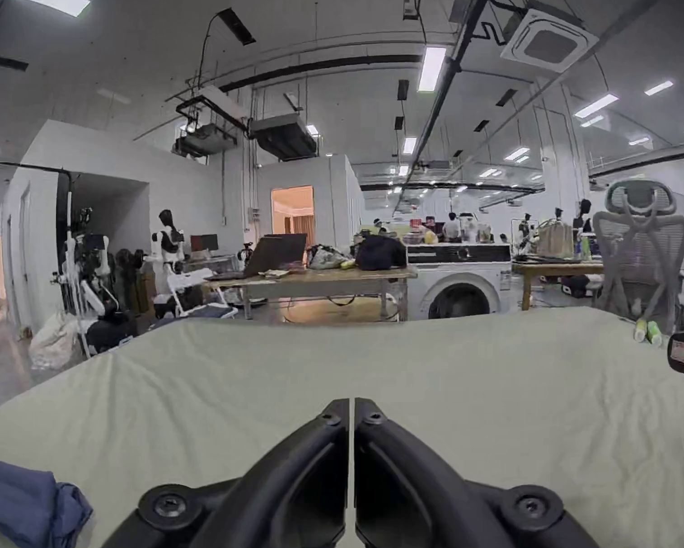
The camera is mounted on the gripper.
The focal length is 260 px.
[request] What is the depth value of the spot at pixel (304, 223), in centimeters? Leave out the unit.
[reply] 613.7
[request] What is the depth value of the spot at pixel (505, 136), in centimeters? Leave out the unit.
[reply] 589.6
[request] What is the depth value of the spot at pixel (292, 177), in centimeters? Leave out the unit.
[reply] 599.4
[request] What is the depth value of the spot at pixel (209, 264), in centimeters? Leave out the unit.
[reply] 396.6
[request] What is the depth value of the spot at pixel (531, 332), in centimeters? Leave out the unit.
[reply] 66.7
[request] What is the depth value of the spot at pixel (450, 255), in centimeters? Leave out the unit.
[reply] 121.5
